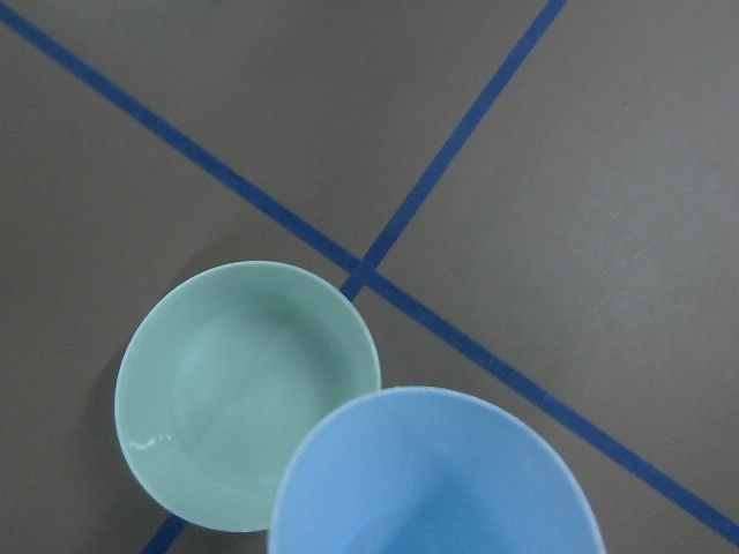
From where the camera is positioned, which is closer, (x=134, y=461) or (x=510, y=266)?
(x=134, y=461)

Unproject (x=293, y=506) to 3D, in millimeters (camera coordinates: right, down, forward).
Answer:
(-18, 56, 129)

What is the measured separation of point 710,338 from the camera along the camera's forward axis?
31.2cm

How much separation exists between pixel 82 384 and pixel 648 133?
0.38 m

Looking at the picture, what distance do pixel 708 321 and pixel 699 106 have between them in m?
0.15

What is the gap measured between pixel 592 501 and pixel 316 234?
213mm

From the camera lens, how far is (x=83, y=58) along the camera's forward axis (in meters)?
0.34

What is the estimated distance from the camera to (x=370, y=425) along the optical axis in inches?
5.65

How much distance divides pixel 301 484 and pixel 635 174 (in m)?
0.30

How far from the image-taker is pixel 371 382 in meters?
0.27

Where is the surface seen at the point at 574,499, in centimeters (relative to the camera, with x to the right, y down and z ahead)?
(5.3, 5.8, 13.8)

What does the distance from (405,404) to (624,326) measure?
220 mm

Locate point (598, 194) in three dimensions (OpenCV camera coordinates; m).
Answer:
(0.143, -0.051, 0.334)

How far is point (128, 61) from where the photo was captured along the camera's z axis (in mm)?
345

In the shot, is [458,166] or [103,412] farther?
[458,166]

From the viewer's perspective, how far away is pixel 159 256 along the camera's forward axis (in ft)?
1.02

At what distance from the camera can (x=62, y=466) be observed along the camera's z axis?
0.918ft

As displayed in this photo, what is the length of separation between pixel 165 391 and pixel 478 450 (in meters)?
0.19

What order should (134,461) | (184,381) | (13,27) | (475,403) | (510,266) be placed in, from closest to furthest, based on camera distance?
(475,403), (134,461), (184,381), (510,266), (13,27)

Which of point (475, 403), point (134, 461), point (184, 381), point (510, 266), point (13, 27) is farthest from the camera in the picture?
point (13, 27)

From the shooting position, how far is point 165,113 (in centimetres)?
33.7

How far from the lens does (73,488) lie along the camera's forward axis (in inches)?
10.91

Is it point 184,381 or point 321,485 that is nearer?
point 321,485
